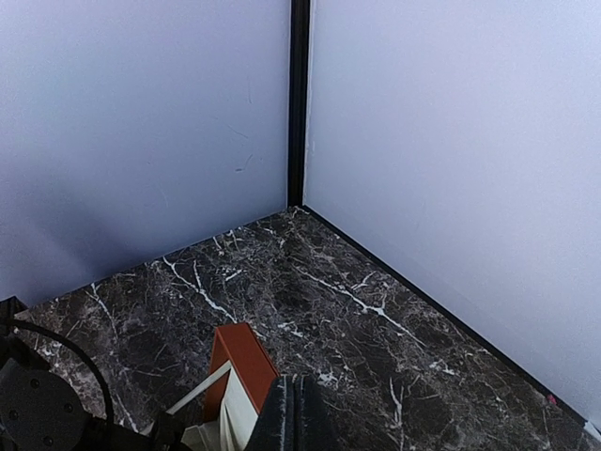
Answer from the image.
Find out if the spot at (80, 170) is farther than 0.23 meters from the camera

yes

Find out if the spot at (471, 35) is farther than 0.63 meters from the camera

no

Find out if the spot at (421, 77) is farther than 0.9 meters from the camera

no

